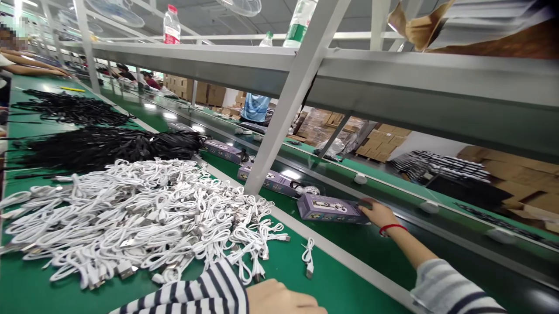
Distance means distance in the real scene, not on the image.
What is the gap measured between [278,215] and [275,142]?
0.272m

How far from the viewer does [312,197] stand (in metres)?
0.428

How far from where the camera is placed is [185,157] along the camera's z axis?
52.8 centimetres

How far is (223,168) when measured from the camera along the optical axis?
2.229ft

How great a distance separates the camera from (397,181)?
42.16 inches

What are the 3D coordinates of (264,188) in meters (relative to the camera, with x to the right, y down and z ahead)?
(-0.052, 0.156, 0.506)

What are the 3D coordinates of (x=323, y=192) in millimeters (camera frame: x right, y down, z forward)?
(165, 171, 506)

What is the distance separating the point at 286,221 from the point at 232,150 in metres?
0.451

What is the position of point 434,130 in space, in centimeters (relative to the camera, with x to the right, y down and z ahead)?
(80.4, -18.1, 70.9)

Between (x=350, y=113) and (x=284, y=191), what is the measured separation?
0.858 meters

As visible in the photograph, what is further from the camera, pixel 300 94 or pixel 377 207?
pixel 377 207

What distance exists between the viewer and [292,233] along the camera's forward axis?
1.115 feet

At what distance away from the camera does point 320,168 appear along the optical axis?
3.775ft

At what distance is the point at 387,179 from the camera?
41.13 inches

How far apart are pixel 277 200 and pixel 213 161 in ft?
1.318

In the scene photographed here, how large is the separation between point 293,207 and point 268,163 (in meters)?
0.283

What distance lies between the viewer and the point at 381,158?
4934 millimetres

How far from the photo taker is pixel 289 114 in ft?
0.981

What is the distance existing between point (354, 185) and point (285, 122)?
2.513 ft
